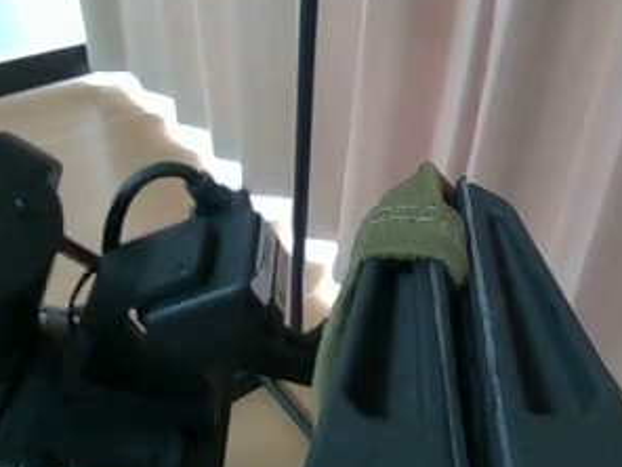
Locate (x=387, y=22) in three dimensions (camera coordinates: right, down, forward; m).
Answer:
(0.096, -0.262, 0.843)

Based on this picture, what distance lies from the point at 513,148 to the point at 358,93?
0.846ft

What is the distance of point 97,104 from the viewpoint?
179.2 centimetres

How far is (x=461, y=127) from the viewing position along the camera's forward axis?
2.862ft

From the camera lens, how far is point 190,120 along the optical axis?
1.459 meters

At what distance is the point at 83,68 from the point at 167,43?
0.659 metres

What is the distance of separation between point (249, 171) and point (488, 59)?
2.188ft

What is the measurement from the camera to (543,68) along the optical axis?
0.712 meters

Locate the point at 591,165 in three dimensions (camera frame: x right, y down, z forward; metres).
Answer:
(0.325, -0.079, 0.760)

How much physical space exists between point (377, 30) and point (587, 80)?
0.923ft

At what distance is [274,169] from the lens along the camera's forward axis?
1.334 meters

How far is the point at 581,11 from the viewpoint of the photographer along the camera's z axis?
0.662 m

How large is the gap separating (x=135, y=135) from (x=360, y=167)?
81.7cm

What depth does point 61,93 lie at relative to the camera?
183.6 cm

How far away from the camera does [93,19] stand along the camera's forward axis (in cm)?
152.7

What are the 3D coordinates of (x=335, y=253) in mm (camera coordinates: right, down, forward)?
(49, 38, 1295)

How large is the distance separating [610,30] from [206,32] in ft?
2.339

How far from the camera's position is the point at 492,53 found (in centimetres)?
77.2
